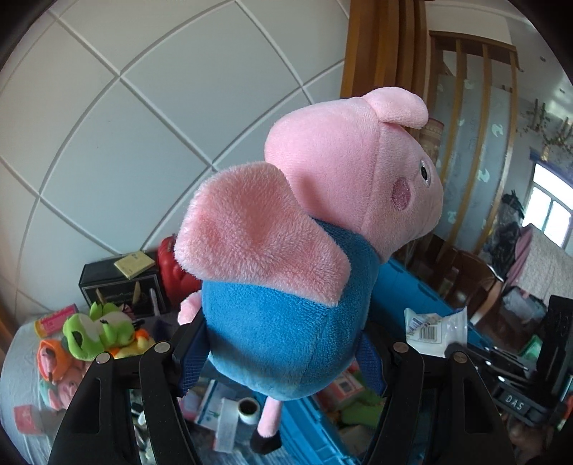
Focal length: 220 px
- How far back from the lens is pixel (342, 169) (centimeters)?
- 8.1 cm.
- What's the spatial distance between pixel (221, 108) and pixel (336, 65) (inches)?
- 19.9 in.
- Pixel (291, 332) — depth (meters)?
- 0.077 m.
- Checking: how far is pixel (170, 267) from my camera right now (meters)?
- 0.568 m.
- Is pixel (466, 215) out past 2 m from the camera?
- No.
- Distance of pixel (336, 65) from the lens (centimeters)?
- 64.7 cm.
